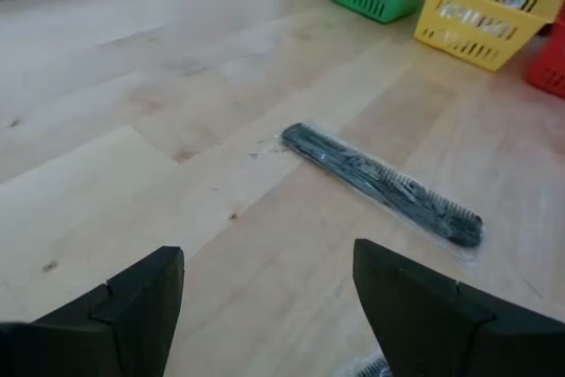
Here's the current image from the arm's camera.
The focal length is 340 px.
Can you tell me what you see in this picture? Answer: A black comb in clear wrapping lies on a pale wooden surface in front of my gripper, with part of another comb at the bottom edge and green, yellow and red baskets at the top right.
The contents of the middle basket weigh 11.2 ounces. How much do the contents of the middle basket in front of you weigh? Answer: The contents of the middle basket weigh 11.2 ounces.
The black comb located at (380, 182): left or right of the hand? Answer: right
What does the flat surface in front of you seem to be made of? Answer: Light wood
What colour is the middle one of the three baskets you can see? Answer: Yellow
